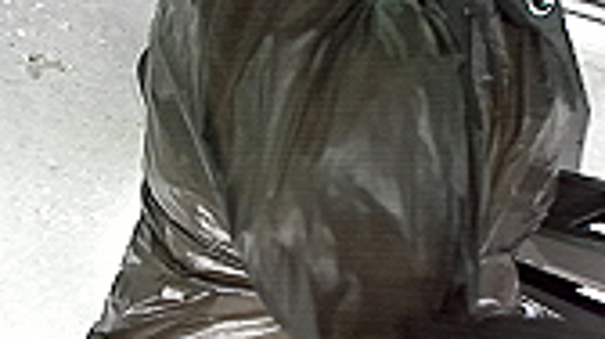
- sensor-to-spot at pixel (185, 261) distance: 0.14 m
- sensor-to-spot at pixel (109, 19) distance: 0.60 m
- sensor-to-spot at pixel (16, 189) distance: 0.56 m
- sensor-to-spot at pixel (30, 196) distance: 0.57 m
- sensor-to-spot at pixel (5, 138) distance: 0.55 m
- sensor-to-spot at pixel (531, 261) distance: 0.23 m
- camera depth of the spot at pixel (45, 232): 0.58 m
